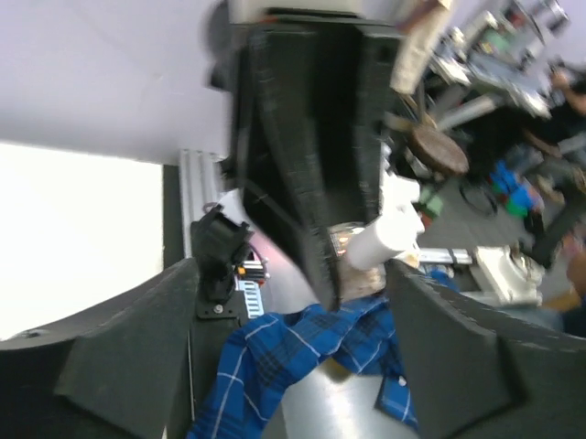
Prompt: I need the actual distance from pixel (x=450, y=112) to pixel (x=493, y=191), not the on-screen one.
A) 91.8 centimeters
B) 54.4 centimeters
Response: A) 91.8 centimeters

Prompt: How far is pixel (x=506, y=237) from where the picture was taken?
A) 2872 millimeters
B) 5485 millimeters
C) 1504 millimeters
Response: A) 2872 millimeters

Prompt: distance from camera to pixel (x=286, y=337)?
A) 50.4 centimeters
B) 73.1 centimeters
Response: A) 50.4 centimeters

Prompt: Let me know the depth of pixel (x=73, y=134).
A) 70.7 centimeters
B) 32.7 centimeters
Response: A) 70.7 centimeters

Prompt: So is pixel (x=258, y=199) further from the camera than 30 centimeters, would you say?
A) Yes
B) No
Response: B) No

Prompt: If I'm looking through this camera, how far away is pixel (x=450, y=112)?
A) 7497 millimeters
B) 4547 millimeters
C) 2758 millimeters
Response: C) 2758 millimeters

